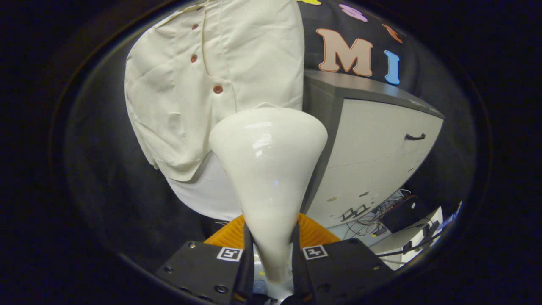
[request] What's the distance to the glossy white garment steamer at pixel x=269, y=169 from the camera position? No need to be exact.
[reply] Close to 10 centimeters.
[request] In this picture, how far from the camera is the white cabinet at pixel x=381, y=156? No need to be exact.
[reply] It's 23 centimeters away.
[request] Order the cream button-up shirt at pixel x=211, y=76 and the surface at x=307, y=58 by distance to the camera: which is closest?
[reply] That's the cream button-up shirt at pixel x=211, y=76.
